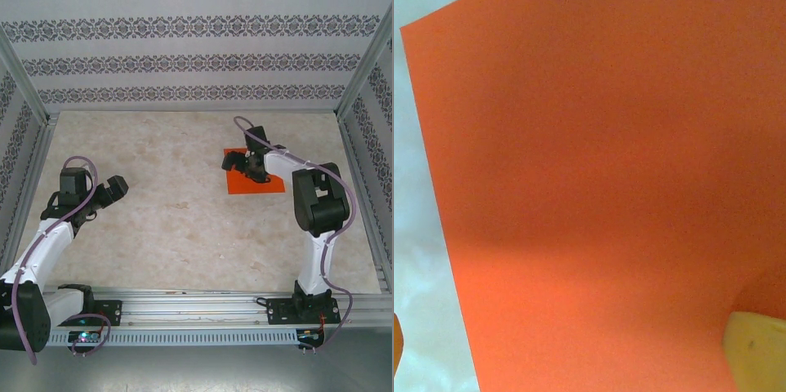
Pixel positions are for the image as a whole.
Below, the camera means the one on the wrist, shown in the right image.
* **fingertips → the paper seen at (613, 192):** 4.2 centimeters
